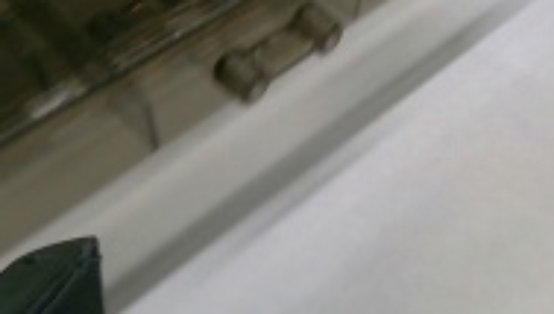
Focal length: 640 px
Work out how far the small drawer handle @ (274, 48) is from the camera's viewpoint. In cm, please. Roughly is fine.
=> 16 centimetres.
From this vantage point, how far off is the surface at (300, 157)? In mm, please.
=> 202 millimetres.
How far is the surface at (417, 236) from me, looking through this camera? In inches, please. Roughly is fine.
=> 7 inches.
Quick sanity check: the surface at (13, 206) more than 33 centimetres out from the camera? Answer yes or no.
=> No.
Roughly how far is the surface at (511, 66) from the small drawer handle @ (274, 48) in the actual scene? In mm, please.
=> 106 millimetres.
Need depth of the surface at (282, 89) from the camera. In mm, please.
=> 220 millimetres.
